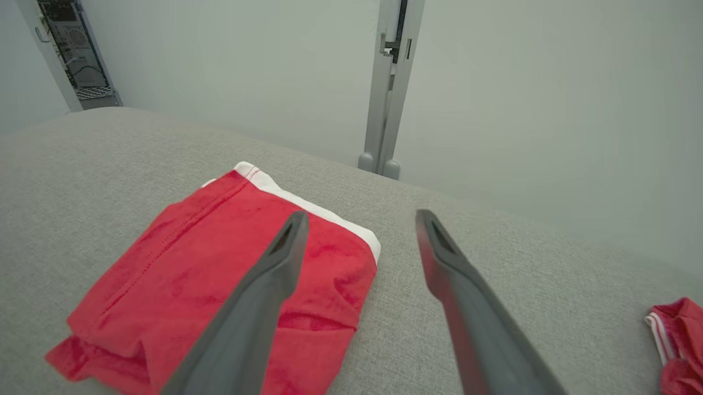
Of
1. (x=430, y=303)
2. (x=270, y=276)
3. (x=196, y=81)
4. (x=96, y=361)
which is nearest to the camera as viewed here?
(x=270, y=276)

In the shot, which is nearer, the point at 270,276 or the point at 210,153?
the point at 270,276

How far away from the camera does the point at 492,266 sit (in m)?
0.260

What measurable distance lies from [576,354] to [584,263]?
12.5 cm

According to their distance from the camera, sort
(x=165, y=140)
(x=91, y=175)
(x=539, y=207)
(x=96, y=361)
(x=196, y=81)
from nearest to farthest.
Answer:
1. (x=96, y=361)
2. (x=91, y=175)
3. (x=165, y=140)
4. (x=539, y=207)
5. (x=196, y=81)

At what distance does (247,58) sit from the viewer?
2.222 ft

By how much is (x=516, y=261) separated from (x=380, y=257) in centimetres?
14.0

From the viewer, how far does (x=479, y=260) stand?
264 mm

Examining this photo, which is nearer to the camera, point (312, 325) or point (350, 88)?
point (312, 325)

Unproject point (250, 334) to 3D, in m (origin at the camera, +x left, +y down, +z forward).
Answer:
(0.023, 0.032, 0.062)

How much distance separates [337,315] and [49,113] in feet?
3.346

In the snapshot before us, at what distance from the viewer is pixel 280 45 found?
2.048 ft

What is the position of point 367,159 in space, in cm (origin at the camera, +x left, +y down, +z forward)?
(-4.4, -9.3, 69.7)

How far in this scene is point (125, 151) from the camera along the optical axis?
0.365 m

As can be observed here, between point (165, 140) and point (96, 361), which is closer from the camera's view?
point (96, 361)

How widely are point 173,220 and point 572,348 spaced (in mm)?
314

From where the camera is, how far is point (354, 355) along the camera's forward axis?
7.24 inches

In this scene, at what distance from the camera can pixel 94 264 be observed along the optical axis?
221 millimetres

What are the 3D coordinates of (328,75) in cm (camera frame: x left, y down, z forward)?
(5.0, -27.5, 61.9)

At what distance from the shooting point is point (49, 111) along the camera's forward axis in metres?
0.696

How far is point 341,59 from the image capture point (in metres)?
0.585

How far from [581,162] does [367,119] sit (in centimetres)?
43.9

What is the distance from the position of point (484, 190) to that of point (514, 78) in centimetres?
24.1
